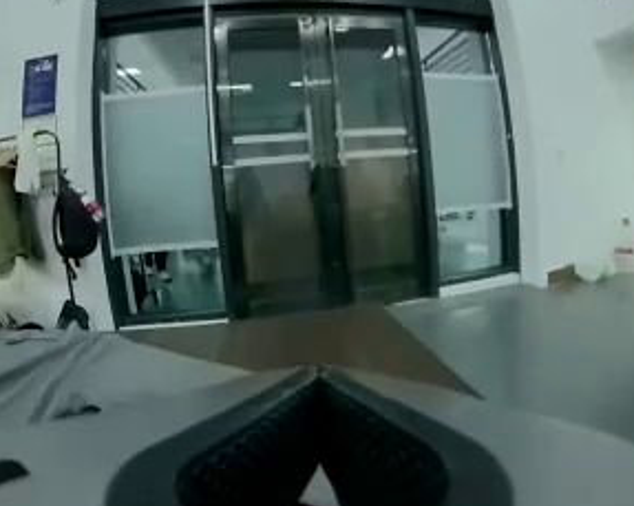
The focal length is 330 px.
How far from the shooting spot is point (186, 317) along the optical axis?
253.1cm

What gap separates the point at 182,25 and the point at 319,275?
2268 millimetres

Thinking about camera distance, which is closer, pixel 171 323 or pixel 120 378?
pixel 120 378

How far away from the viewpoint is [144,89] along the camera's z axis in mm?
2203

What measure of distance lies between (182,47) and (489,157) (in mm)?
2766

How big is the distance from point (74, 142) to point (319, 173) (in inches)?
69.92

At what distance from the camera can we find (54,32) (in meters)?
1.705

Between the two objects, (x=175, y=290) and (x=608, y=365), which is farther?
(x=175, y=290)

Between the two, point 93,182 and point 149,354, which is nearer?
point 149,354

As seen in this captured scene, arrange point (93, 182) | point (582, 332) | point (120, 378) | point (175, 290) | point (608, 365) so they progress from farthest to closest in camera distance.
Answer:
point (175, 290), point (93, 182), point (582, 332), point (608, 365), point (120, 378)

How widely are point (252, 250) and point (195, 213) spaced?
521 millimetres

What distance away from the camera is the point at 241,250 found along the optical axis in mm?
2494

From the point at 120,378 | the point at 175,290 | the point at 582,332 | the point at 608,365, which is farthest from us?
the point at 175,290

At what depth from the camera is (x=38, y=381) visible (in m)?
0.357

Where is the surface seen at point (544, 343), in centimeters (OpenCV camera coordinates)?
(134.8, 57.3, 176.5)

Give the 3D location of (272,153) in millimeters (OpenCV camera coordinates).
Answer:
(-333, -742, 2406)

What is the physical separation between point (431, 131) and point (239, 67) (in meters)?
1.642

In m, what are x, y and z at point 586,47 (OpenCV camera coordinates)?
(2.659, -1.919, 2.332)

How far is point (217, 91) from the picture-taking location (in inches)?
88.18

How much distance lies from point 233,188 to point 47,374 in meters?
2.139

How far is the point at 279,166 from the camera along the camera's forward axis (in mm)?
2432

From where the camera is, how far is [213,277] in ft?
8.398

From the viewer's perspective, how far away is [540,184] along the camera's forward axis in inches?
96.41
